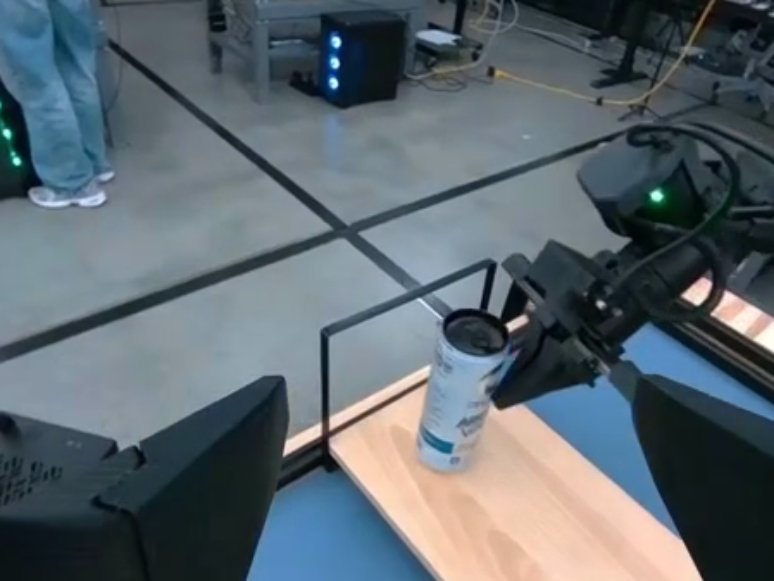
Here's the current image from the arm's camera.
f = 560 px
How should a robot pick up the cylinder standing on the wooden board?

Grip it gently around its sides and keep it upright so that it doesn't tip over or get dented.

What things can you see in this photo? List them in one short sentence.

There is a white-and-blue can with a dark top, a wooden board with a thin black frame, a blue surface, black robot arms and grippers, a person's legs in jeans, a black computer with glowing lights, cables, and a grey floor with black lines.

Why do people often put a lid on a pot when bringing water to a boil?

The lid traps heat and steam, so the water boils sooner.

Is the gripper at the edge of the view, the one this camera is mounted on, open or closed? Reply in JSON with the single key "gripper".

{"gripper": "open"}

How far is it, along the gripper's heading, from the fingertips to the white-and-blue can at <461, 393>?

Roughly 31.7 centimeters

